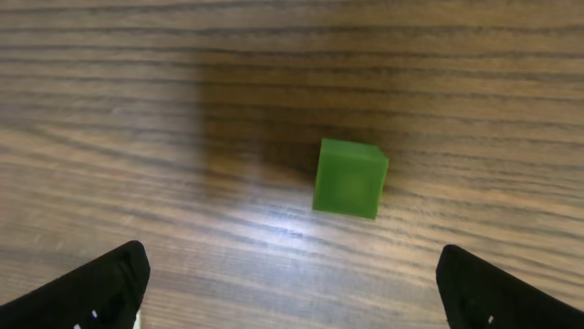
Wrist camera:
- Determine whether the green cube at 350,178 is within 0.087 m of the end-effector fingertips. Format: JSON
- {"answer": true}
